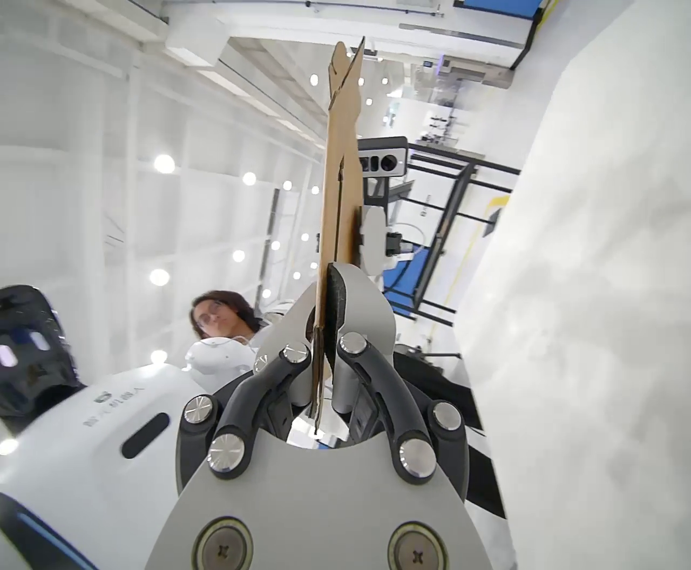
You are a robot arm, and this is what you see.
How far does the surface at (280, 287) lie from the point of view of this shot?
5461 mm.
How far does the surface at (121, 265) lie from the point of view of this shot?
2836 mm.
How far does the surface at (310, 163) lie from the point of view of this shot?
5206 mm.
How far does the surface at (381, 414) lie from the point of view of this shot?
68 mm.
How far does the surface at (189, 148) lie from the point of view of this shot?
3113 mm.
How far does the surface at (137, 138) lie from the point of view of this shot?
2604 mm.
